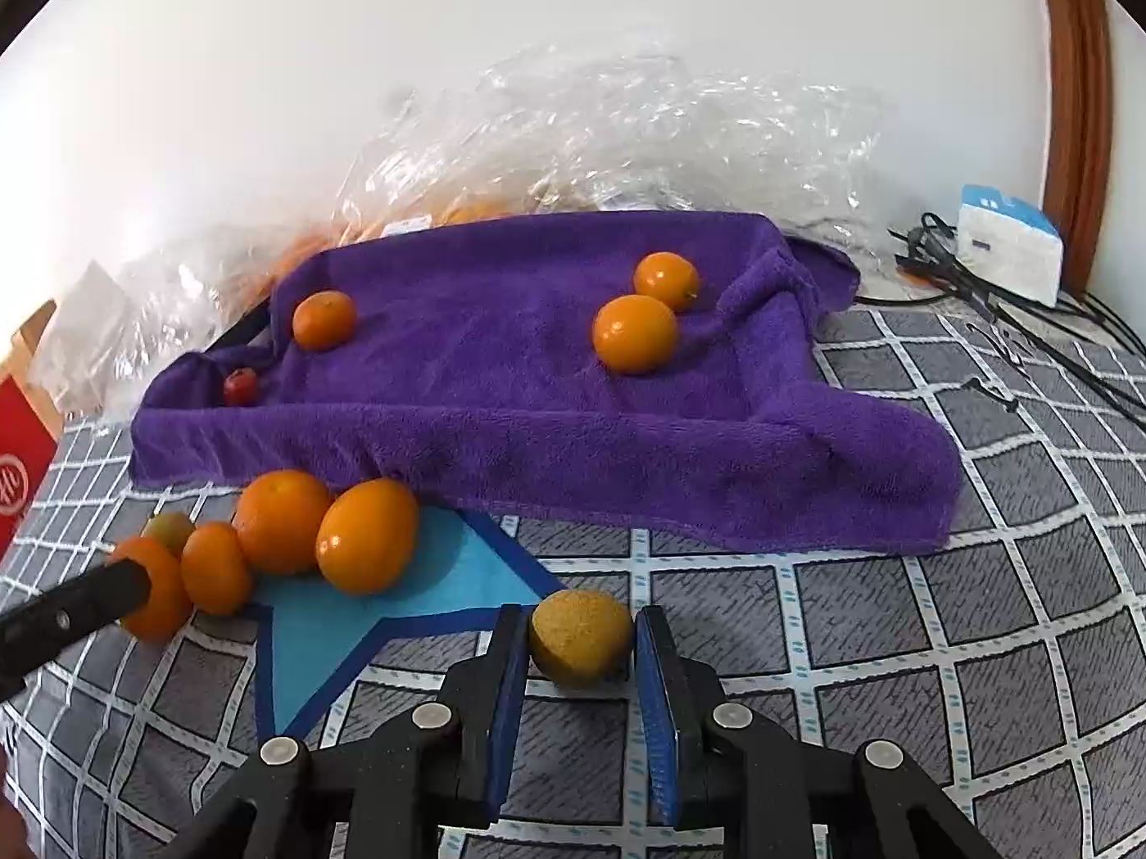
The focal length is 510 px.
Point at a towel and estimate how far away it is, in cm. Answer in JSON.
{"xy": [540, 394], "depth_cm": 20.0}
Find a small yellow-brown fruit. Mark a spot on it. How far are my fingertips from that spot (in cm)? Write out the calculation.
Where the fingertips would meet: at (586, 631), depth ≈ 12.9 cm
Small yellow-brown fruit: at (582, 637), depth ≈ 10.6 cm
Forward = object depth − fingertip depth = 10.6 − 12.9 = -2.3 cm
Right of the fingertips ≈ -0.1 cm
Down from the fingertips ≈ -0.5 cm
Straight-line distance = √(forward² + right² + down²) = √((-2.3)² + (-0.1)² + (-0.5)²) = 2.4 cm
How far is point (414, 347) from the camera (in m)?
0.25
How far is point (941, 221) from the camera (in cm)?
32.4
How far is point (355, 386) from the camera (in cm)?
23.3
